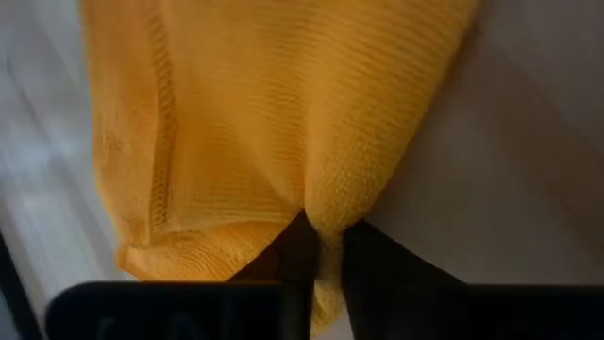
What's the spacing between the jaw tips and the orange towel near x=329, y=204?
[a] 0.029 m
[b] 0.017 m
[b]
